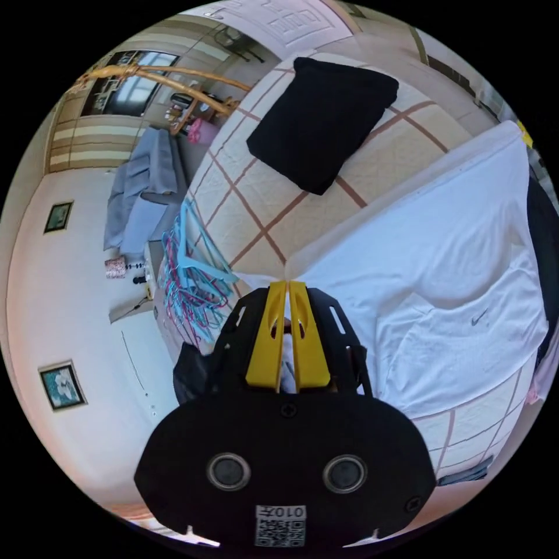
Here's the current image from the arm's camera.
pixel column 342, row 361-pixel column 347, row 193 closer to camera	Pixel column 342, row 361
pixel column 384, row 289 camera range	23.7 cm
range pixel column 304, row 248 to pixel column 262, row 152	23.5 cm
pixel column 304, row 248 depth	31.1 cm
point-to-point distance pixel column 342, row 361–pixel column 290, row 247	28.5 cm
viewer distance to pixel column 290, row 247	32.9 cm
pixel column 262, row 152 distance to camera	28.4 cm
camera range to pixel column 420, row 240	18.9 cm
